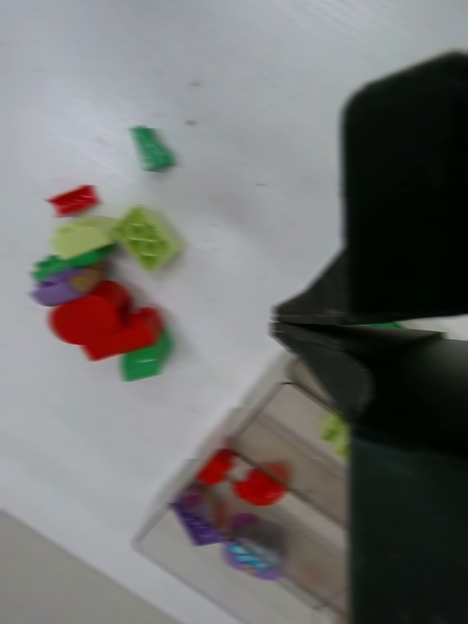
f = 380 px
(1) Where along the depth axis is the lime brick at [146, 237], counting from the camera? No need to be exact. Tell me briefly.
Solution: Around 30 cm.
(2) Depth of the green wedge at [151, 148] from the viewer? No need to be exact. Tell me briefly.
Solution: It's about 29 cm away.
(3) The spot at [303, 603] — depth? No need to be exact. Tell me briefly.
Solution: About 42 cm from the camera.
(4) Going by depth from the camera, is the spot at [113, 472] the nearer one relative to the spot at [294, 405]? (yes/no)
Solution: no
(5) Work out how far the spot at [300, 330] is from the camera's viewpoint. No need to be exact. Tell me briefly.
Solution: Roughly 11 cm.
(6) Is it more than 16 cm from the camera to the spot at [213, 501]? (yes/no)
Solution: yes
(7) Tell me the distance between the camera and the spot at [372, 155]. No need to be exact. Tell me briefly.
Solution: About 3 cm from the camera.
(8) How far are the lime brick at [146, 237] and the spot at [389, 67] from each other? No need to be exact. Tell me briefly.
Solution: roughly 21 cm
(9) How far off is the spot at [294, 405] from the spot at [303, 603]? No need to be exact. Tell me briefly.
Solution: Looks like 25 cm.
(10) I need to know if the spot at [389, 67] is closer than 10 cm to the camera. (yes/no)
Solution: no
